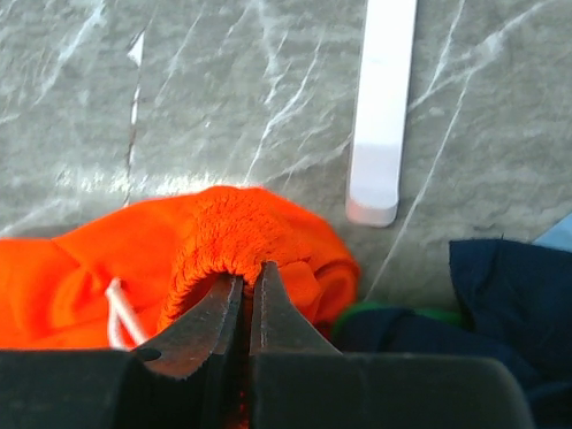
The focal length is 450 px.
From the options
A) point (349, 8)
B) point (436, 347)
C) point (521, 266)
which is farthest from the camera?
point (349, 8)

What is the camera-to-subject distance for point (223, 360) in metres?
0.072

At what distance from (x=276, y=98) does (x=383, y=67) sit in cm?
7.0

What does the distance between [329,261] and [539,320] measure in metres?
0.105

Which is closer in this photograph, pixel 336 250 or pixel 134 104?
pixel 336 250

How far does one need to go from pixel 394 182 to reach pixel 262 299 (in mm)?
186

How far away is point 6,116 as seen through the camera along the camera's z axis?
308mm

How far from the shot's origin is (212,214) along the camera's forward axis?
6.04 inches

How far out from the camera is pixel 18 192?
306mm

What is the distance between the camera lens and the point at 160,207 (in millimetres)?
285

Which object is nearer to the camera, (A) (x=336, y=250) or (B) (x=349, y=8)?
(A) (x=336, y=250)

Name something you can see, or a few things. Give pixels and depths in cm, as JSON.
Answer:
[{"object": "orange shorts", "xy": [237, 219], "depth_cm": 15.0}, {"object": "worktop", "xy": [63, 81], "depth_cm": 30.7}]

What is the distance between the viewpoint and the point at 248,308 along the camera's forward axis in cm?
10.6

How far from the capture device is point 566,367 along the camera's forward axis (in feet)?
0.701

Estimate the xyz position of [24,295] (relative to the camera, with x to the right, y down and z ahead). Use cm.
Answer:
(-15.8, 4.9, 26.5)

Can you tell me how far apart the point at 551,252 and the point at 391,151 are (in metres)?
0.103

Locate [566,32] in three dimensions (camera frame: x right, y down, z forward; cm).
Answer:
(17.7, -11.5, 29.0)

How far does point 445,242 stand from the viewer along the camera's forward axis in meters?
0.289
